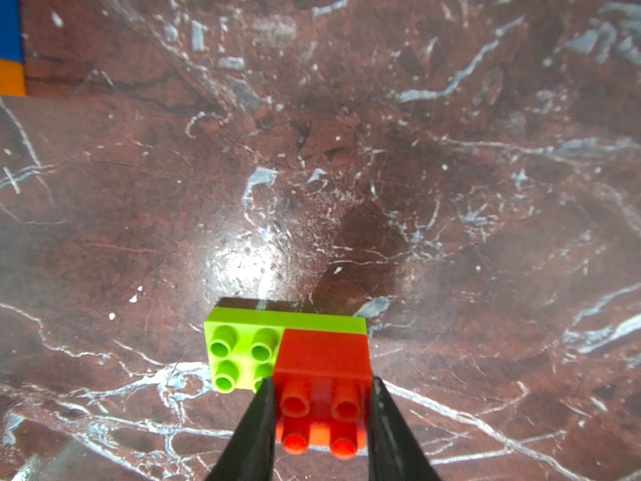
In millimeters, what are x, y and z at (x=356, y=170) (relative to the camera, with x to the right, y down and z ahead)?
(12, -22, 91)

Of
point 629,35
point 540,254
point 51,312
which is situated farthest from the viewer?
point 51,312

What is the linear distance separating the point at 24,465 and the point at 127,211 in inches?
7.29

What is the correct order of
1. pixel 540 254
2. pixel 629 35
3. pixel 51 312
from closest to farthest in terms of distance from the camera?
1. pixel 629 35
2. pixel 540 254
3. pixel 51 312

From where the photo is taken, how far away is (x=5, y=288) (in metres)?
0.120

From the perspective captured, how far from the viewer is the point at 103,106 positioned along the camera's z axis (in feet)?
0.294

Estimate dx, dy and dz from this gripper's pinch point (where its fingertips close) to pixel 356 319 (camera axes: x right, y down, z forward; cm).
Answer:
(1.4, -2.0, 1.3)

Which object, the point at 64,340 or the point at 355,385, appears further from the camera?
the point at 64,340

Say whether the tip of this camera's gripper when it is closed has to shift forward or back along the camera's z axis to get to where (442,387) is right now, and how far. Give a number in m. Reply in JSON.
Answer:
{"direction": "forward", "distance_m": 0.025}

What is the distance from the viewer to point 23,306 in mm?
122

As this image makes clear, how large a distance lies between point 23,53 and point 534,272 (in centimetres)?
18.8

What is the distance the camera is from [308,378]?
8.7 cm

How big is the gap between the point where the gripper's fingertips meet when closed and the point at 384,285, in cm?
4.2

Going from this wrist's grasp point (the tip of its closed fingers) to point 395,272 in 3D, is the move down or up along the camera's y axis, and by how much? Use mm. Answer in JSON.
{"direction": "up", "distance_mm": 38}

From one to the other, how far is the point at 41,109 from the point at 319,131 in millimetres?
96

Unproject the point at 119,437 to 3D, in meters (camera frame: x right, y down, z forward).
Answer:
(-0.111, 0.101, 0.150)

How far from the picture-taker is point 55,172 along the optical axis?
3.89 inches

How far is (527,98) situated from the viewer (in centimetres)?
8.0

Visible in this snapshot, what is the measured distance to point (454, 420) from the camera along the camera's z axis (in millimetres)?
128

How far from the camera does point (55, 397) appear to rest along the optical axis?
142 mm

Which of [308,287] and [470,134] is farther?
[308,287]

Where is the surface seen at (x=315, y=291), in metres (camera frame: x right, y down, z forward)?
(-0.002, 0.019, 0.109)

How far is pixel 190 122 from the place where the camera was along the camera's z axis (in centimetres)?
9.0

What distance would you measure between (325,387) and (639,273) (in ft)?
0.385

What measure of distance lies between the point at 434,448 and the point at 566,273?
9.8 cm

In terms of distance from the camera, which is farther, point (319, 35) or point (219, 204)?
point (219, 204)

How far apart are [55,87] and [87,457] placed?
0.186 m
